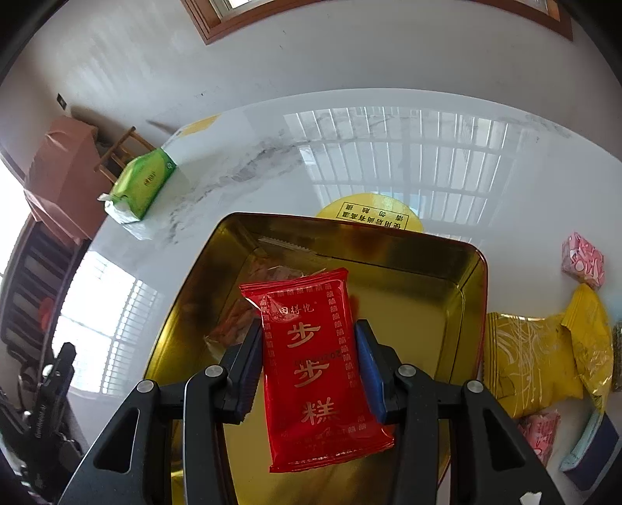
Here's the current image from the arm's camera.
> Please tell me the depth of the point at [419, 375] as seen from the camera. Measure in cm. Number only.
7.1
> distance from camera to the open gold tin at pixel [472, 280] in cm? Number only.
11.0
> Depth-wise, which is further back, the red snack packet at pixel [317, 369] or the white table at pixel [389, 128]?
white table
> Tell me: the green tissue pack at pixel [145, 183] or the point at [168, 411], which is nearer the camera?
point at [168, 411]
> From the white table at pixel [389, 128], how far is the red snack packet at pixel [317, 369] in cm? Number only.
28.2
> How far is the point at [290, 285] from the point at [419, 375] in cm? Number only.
7.4
